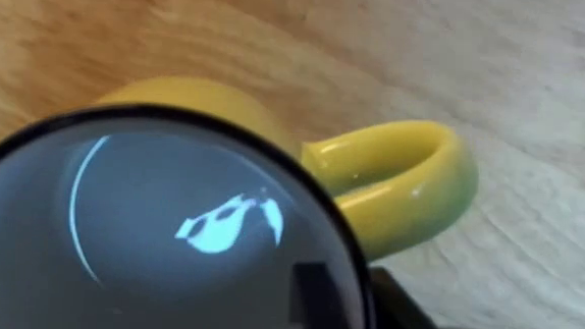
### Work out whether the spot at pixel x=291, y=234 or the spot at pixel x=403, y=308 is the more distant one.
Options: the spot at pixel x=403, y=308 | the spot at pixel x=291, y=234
the spot at pixel x=291, y=234

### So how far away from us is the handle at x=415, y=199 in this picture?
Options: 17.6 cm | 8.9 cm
17.6 cm

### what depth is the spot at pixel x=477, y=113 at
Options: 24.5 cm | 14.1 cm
24.5 cm

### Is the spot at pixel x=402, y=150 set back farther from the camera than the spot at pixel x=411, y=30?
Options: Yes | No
No

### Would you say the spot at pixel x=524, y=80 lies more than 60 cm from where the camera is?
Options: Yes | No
No

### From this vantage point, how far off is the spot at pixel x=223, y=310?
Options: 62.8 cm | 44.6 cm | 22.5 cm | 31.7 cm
22.5 cm

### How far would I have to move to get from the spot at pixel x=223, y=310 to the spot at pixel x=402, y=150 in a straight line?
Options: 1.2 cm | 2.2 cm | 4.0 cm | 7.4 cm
7.4 cm

